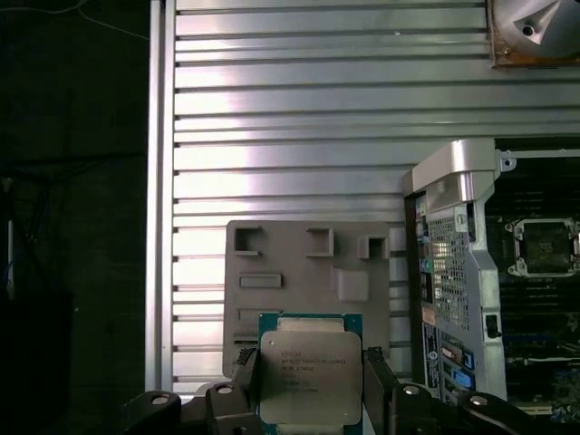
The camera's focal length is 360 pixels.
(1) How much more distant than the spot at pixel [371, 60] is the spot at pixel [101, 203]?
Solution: 827mm.
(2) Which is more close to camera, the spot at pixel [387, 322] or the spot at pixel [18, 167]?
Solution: The spot at pixel [387, 322].
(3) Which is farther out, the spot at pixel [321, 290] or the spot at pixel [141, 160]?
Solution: The spot at pixel [141, 160].
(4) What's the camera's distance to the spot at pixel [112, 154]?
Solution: 1350mm.
